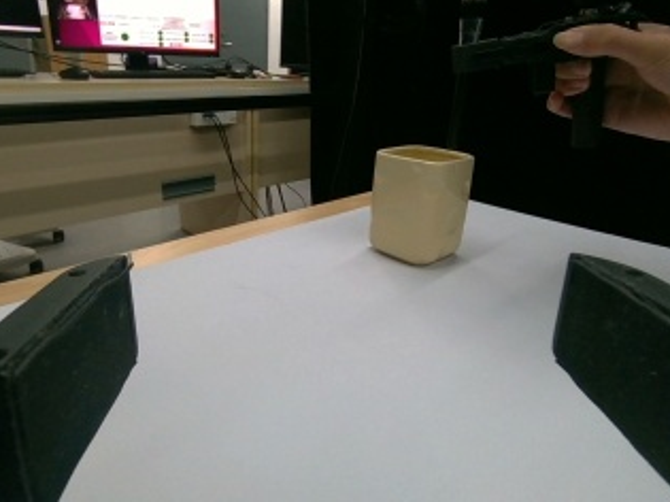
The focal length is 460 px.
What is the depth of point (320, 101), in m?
1.537
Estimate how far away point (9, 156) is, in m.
1.242
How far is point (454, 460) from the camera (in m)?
0.246
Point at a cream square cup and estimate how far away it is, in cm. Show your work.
Pixel: (424, 173)
Opposite edges: (370, 198), (465, 211)
Apparent span = sqrt((465 - 370)^2 + (211 - 198)^2) = 96 px
True span: about 9.8 cm
Distance = focal length * true span / apparent span = 460 * 9.8 / 96 = 47.0 cm
